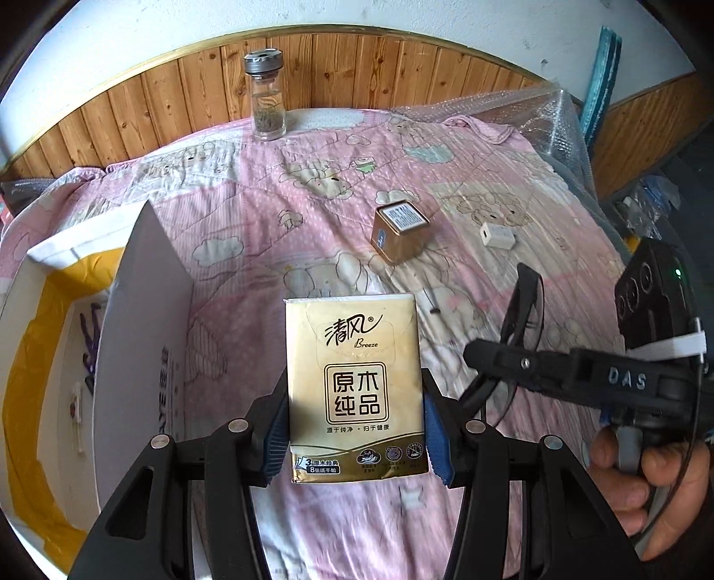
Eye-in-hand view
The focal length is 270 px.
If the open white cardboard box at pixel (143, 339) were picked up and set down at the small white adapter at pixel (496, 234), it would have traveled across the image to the right.
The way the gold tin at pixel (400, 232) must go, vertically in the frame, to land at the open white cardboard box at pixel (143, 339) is down.
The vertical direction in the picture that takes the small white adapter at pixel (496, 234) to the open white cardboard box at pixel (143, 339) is down.
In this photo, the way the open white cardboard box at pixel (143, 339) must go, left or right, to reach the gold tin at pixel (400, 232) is right.
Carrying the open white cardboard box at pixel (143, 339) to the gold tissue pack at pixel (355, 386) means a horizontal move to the right in the frame.
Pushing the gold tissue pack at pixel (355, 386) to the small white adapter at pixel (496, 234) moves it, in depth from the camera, farther
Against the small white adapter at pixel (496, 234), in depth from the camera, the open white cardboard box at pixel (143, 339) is closer.
